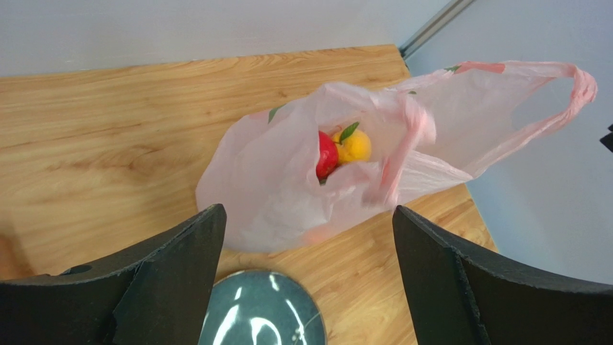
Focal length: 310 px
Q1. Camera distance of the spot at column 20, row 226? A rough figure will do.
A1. approx. 350 millimeters

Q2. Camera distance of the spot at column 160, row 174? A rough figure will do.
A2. approx. 439 millimeters

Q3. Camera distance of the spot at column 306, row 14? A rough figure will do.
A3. approx. 536 millimeters

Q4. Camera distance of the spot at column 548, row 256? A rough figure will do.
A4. approx. 715 millimeters

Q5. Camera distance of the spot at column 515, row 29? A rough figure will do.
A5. approx. 656 millimeters

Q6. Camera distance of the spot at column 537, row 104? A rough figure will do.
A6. approx. 654 millimeters

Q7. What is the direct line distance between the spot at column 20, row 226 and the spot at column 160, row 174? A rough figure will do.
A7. approx. 158 millimeters

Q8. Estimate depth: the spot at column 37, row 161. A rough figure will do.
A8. approx. 375 millimeters

